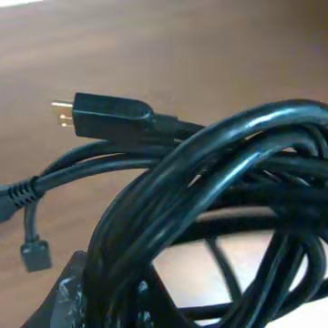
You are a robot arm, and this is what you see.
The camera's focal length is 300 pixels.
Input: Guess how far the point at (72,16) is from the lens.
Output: Roughly 48.8 cm from the viewpoint.
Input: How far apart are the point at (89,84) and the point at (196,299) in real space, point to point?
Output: Just about 31.7 cm.
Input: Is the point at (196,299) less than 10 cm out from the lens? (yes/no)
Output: No
